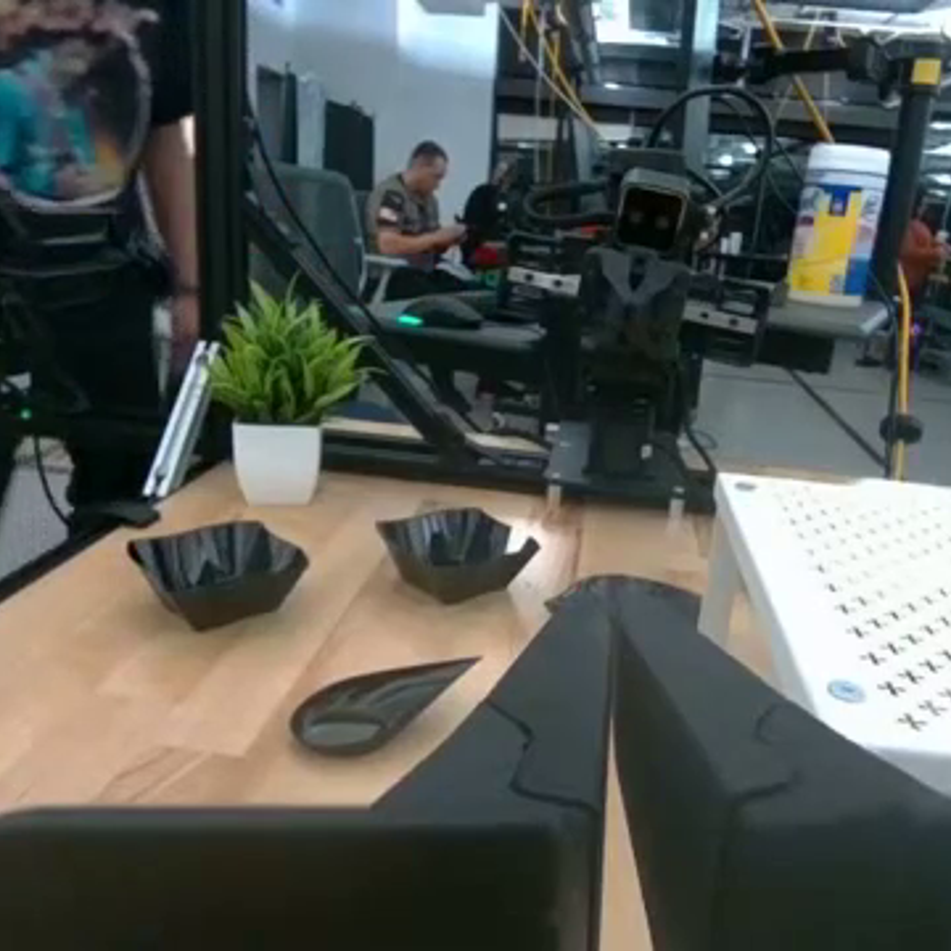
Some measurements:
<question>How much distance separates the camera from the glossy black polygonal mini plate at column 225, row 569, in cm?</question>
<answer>50.0 centimetres</answer>
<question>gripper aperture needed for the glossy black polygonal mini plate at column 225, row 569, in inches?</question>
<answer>3.4 inches</answer>
